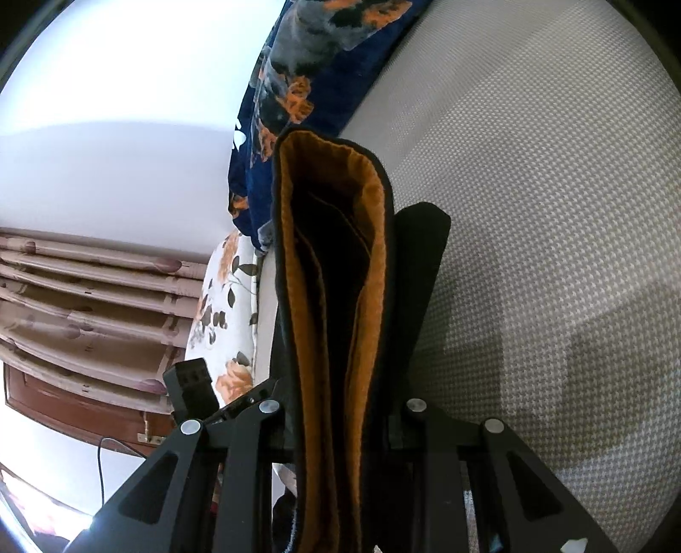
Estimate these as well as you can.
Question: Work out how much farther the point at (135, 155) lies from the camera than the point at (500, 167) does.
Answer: That's about 39.1 centimetres.

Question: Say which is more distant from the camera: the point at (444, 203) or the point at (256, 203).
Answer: The point at (256, 203).

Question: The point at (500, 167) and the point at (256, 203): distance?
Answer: It's about 46.9 centimetres.

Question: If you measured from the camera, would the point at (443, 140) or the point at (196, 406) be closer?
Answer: Looks like the point at (443, 140).

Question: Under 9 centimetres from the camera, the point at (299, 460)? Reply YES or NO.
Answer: YES.

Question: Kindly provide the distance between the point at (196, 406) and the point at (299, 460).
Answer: Around 29.5 centimetres.

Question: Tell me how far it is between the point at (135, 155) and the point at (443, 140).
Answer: Straight line: 78.4 centimetres.

